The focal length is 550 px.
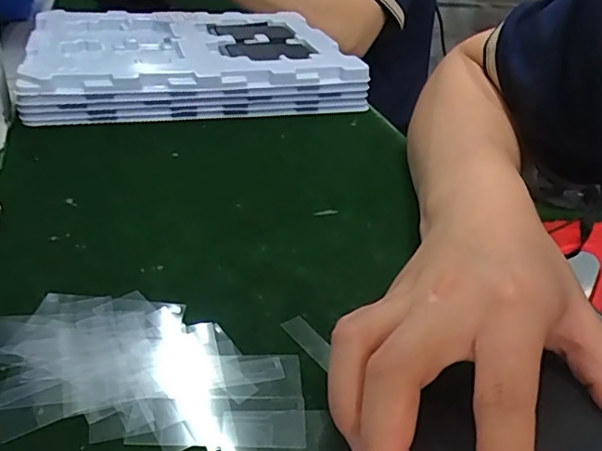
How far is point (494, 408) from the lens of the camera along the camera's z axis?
6.89 inches

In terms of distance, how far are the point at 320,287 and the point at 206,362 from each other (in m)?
0.074

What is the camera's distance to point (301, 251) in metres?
0.296

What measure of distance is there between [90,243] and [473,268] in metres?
0.192

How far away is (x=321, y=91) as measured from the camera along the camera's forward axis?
1.490ft

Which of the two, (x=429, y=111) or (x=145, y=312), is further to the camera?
(x=429, y=111)

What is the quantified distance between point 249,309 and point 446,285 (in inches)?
3.71

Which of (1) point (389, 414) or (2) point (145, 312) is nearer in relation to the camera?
(1) point (389, 414)

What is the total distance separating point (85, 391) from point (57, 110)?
26.0 cm

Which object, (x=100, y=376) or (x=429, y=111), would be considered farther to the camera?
(x=429, y=111)

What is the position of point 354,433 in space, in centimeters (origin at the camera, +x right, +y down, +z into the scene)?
(1.8, 7.1, 18.5)

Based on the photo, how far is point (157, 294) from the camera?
25.6 cm

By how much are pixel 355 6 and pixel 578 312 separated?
548 mm

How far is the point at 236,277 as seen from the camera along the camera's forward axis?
273mm

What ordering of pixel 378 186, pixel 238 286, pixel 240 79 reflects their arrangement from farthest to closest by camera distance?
1. pixel 240 79
2. pixel 378 186
3. pixel 238 286

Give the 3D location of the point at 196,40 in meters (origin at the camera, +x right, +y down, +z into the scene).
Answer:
(-0.096, -0.169, 0.498)

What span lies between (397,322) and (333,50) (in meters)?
0.365

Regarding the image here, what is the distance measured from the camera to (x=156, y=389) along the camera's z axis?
20.9 cm

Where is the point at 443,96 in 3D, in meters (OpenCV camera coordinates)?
(0.098, -0.088, 0.374)

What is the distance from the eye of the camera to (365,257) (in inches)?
11.62

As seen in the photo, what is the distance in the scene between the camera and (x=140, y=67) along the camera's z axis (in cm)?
42.4

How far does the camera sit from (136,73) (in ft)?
1.341

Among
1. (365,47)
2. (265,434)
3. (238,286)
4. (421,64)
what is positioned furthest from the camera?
(421,64)
